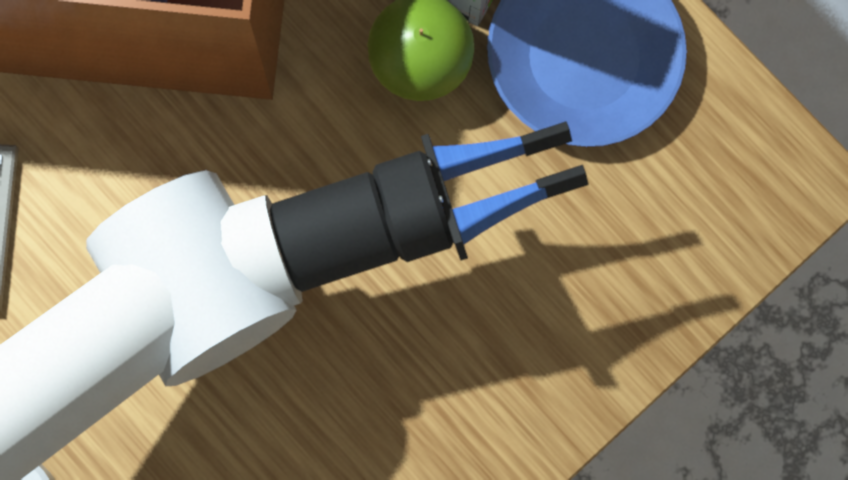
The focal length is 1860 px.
Input: Work out whether the spot at (777, 409) or the plate at (587, 64) is the more distant one.
Output: The spot at (777, 409).
Input: The spot at (24, 169) is how far from the camera in feet?
Output: 4.8 feet.
Input: Judging by depth only, is the spot at (672, 61) nearer to the viewer than the spot at (727, 13)? (Y/N)
Output: Y.
Input: Give the depth of the spot at (542, 71) relative to the camera. [feet]
Output: 4.8 feet.
